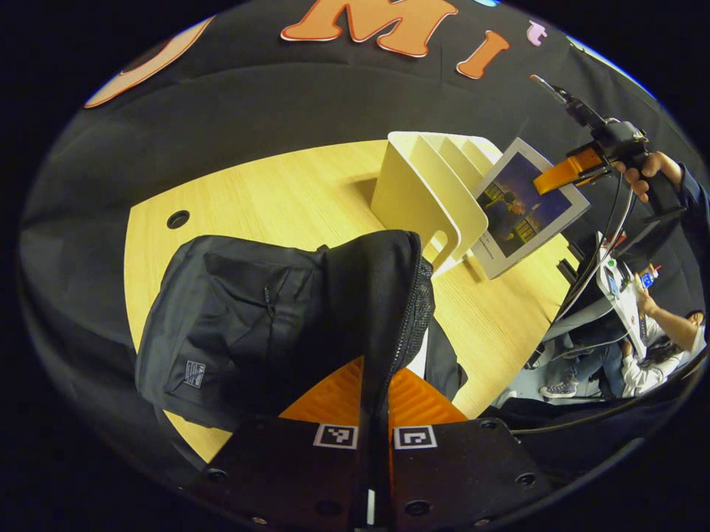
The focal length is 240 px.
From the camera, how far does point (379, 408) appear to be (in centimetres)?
8.1

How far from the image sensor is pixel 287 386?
247 mm

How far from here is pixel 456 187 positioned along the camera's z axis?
0.37m

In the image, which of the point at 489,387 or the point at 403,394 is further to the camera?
the point at 489,387

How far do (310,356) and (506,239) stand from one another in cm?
36.6

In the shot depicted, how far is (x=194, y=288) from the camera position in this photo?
27.9 centimetres

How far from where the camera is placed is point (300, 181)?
0.53 m

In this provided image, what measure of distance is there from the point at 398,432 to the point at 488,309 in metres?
0.43

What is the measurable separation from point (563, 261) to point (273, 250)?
81.2 cm

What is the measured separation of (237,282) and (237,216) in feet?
0.72

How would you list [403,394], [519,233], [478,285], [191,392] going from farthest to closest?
[478,285] > [519,233] > [191,392] > [403,394]

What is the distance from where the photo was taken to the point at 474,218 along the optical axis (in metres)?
0.37

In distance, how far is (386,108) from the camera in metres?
0.54

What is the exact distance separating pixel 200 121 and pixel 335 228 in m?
0.41

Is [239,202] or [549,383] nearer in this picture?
[239,202]

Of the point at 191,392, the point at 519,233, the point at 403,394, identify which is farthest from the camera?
the point at 519,233

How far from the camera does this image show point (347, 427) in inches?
2.51

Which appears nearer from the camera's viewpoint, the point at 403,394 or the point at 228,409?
the point at 403,394

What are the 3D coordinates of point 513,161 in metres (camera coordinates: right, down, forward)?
(0.253, -0.196, 0.285)

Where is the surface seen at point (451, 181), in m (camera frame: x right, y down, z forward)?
(0.170, -0.174, 0.374)

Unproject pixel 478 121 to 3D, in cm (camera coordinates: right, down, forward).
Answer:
(48.1, -66.6, 68.4)

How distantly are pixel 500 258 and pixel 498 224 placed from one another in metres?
0.07

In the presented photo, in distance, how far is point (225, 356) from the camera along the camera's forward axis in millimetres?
251
